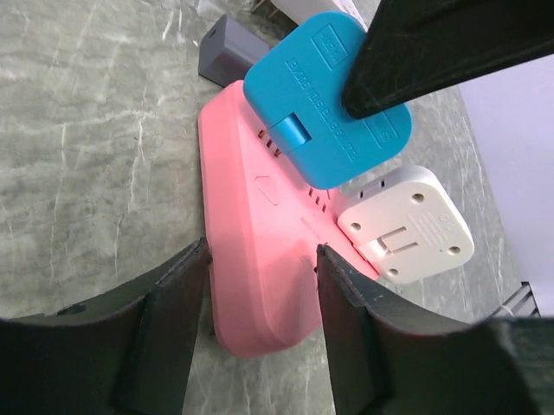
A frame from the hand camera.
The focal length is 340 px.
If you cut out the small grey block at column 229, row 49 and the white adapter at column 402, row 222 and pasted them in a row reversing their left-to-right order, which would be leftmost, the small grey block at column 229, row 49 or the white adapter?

The white adapter

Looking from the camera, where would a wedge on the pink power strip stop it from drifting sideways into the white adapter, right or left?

Right

